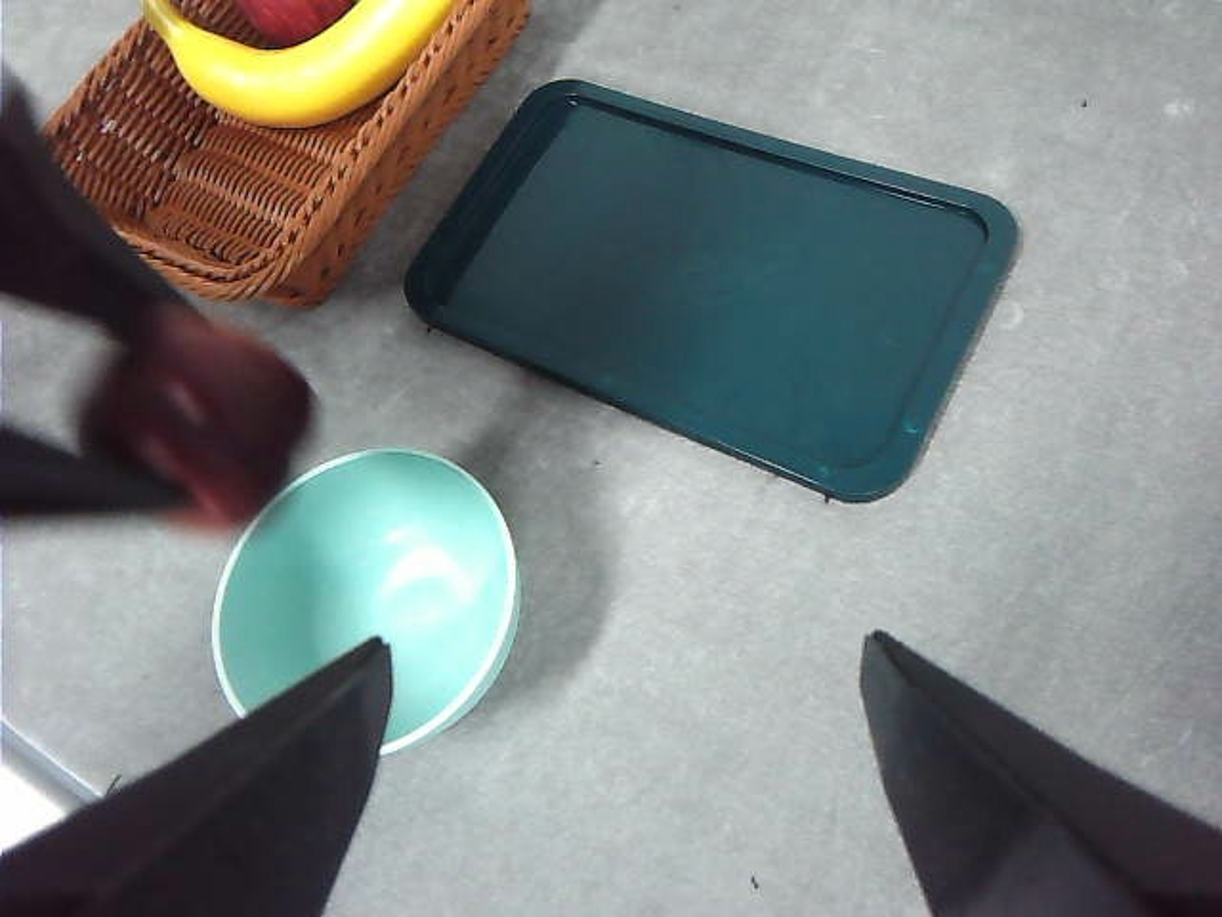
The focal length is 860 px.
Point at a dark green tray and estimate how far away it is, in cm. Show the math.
Pixel: (715, 279)
Edges: (479, 165), (963, 370)
Size in pixels = √((963 − 479)² + (370 − 165)²) = 526 px
True size ≈ 27.1 cm
Depth = focal length × true size ÷ size in pixels = 860 × 27.1 ÷ 526 = 44.3 cm
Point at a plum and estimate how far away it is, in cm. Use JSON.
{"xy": [197, 413], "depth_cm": 21.6}
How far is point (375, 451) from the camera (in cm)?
35.2
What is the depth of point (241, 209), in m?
0.483
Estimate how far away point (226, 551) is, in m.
0.407
